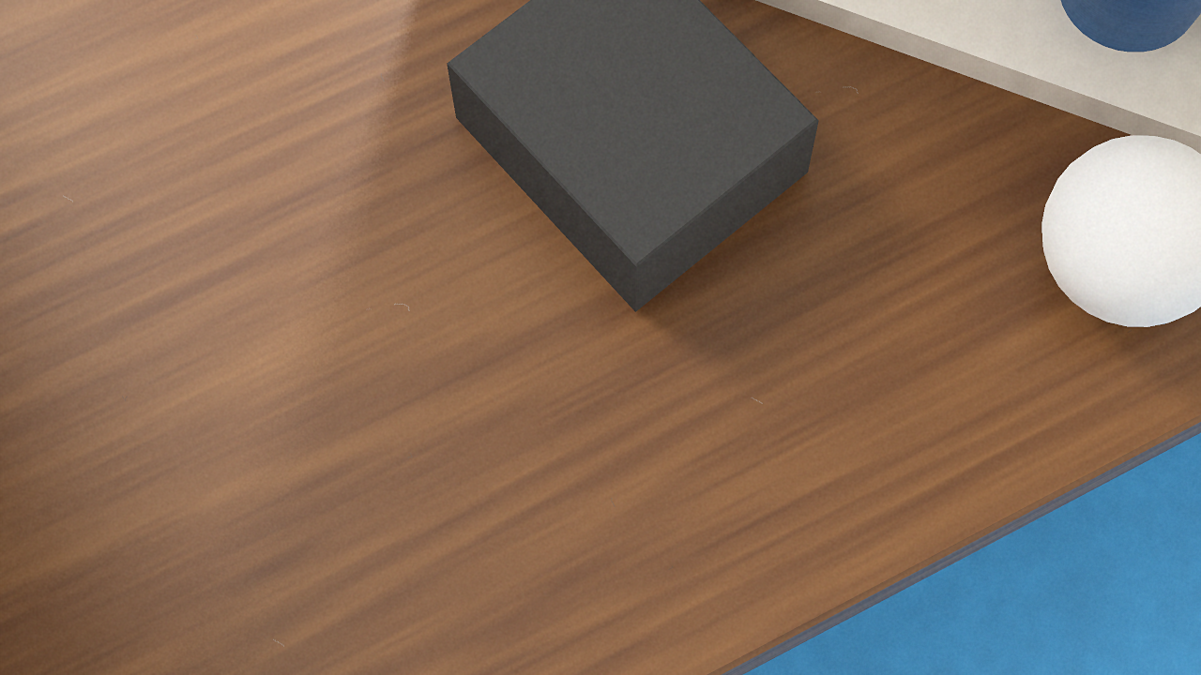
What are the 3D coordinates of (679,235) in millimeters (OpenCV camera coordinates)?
(27, -35, 708)

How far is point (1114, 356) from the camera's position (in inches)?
28.98

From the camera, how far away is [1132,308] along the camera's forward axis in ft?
2.293

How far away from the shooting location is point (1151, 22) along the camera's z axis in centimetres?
73.1

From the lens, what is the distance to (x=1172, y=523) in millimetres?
1340

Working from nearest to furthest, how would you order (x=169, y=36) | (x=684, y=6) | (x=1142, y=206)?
1. (x=1142, y=206)
2. (x=684, y=6)
3. (x=169, y=36)

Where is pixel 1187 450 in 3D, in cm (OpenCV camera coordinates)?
(38.7, 7.5, 135.7)

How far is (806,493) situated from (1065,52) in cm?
19.2

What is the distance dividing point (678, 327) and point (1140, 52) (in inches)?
7.85

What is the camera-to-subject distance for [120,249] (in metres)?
0.753

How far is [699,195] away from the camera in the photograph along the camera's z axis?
27.90 inches

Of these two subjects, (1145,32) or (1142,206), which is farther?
(1145,32)

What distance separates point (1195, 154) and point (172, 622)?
1.264 ft

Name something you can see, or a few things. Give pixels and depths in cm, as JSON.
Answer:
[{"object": "ball", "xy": [1128, 231], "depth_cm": 68.5}]

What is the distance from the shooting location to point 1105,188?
2.268 feet

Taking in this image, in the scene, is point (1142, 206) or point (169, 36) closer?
point (1142, 206)

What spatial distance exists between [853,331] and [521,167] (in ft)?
0.437

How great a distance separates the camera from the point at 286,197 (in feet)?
2.492
